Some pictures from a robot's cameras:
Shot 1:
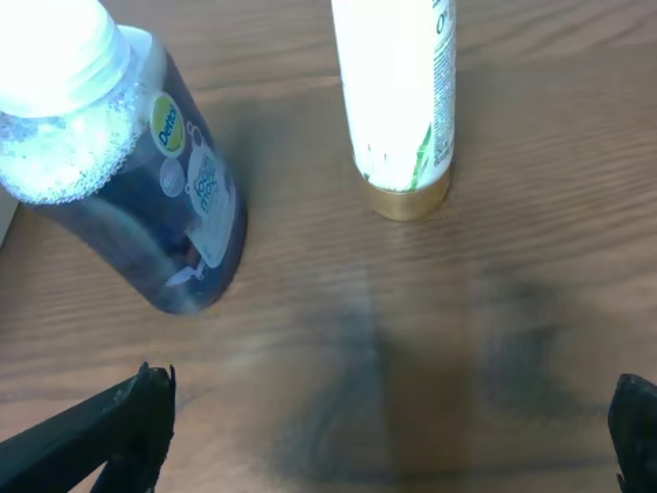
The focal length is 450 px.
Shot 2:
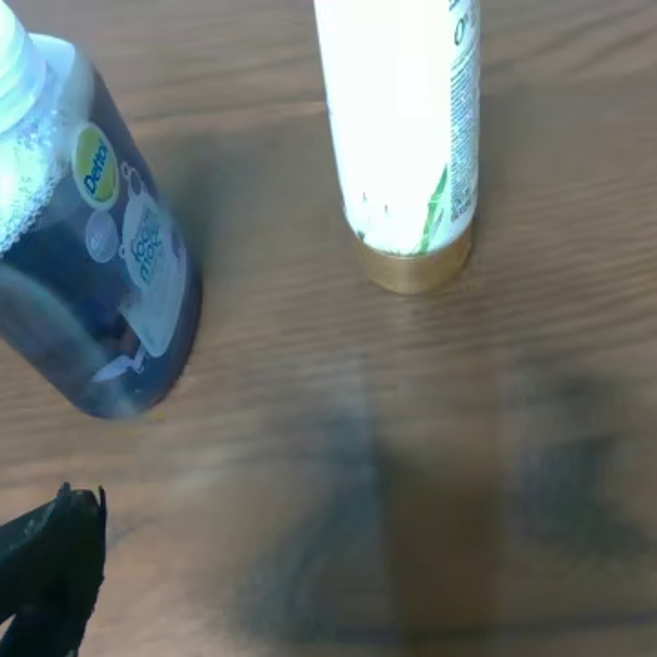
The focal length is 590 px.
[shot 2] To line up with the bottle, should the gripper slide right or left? left
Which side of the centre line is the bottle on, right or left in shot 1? left
